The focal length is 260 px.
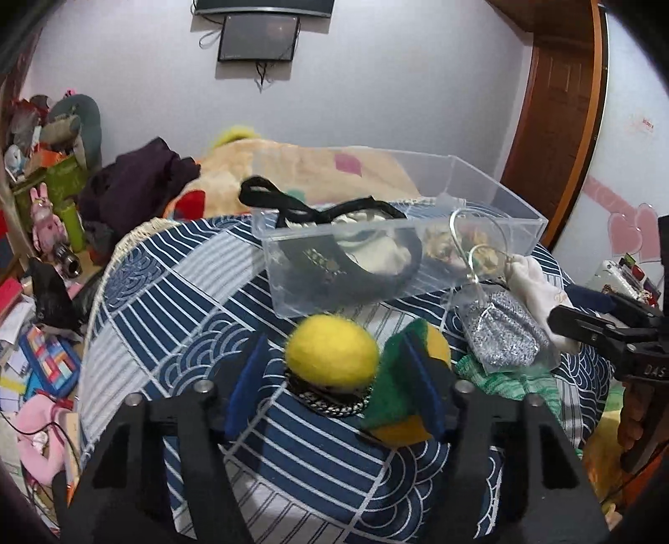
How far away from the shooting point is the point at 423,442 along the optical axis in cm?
11.6

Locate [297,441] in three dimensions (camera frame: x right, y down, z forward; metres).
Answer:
(-0.020, 0.091, 0.115)

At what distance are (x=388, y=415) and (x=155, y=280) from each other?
0.691ft

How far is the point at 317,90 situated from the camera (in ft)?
3.974

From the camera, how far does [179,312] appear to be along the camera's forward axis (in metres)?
0.168

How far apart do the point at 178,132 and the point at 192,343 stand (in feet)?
4.900

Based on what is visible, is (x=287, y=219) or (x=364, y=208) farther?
(x=364, y=208)

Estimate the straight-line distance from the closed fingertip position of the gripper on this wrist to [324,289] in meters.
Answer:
0.042

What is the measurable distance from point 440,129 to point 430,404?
198.8 centimetres

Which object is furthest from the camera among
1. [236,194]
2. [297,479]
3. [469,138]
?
[469,138]

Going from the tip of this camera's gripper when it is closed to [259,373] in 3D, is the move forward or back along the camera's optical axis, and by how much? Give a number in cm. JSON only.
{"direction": "back", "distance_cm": 3.3}

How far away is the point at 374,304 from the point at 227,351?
0.111m

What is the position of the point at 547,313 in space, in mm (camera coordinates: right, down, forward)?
(144, 29, 128)

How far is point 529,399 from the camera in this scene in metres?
0.059

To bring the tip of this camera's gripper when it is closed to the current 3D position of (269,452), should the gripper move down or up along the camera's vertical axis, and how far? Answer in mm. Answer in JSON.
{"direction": "down", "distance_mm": 62}

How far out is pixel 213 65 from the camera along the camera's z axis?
3.058ft

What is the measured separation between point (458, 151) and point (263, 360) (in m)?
2.155

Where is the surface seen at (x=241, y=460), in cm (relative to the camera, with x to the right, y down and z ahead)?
(-4.9, 10.0, 10.2)

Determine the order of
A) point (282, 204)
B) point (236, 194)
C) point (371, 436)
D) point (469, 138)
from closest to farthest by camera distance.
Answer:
point (371, 436) < point (282, 204) < point (236, 194) < point (469, 138)

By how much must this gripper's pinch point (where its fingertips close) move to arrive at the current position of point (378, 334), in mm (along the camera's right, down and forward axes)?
(30, 9, 41)

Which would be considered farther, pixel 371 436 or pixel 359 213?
pixel 359 213

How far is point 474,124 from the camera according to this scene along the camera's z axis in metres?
1.588

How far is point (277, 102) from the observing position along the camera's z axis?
1198mm

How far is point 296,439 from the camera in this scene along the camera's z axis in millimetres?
116

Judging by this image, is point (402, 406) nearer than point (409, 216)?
Yes

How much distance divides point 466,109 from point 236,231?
203.7cm

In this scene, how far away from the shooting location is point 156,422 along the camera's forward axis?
56 millimetres
